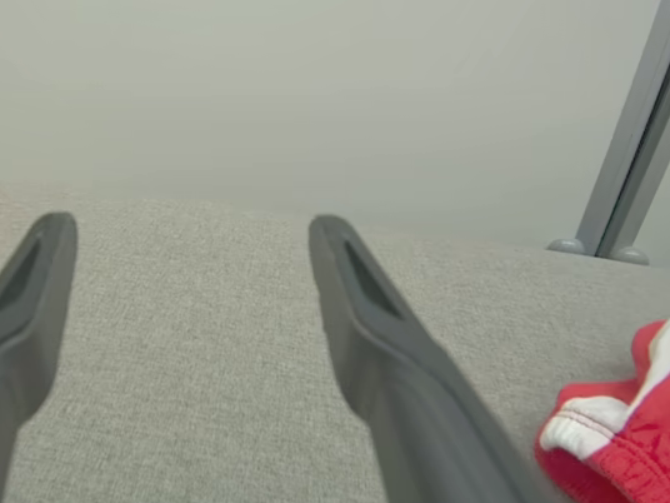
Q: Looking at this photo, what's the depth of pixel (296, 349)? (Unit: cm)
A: Its depth is about 32.3 centimetres.
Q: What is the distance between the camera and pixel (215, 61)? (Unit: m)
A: It's roughly 0.702 metres from the lens.
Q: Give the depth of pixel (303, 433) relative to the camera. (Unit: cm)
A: Roughly 27.6 centimetres.
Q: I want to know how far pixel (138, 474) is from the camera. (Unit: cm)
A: Roughly 24.2 centimetres from the viewpoint.
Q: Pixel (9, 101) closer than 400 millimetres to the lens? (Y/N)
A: N.
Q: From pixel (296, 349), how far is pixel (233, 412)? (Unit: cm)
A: ~5.6 centimetres
